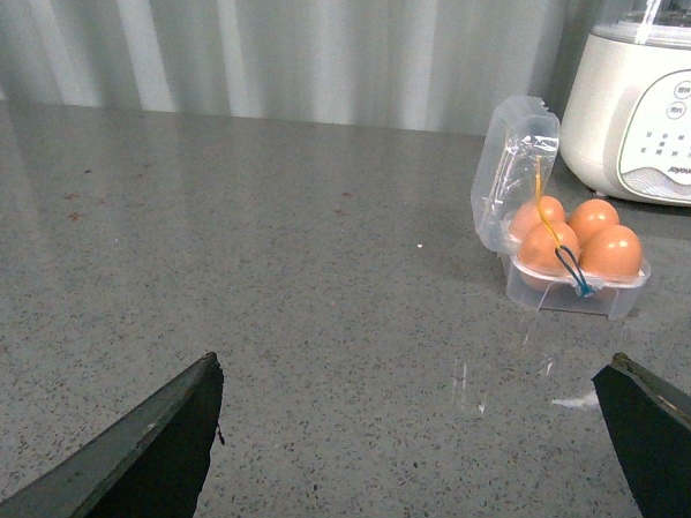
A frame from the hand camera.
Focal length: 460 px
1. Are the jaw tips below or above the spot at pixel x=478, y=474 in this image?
above
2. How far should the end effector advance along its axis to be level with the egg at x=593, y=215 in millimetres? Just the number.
257
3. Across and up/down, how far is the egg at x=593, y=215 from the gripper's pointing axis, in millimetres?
right 168 and down 71
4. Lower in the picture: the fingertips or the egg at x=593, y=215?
the fingertips
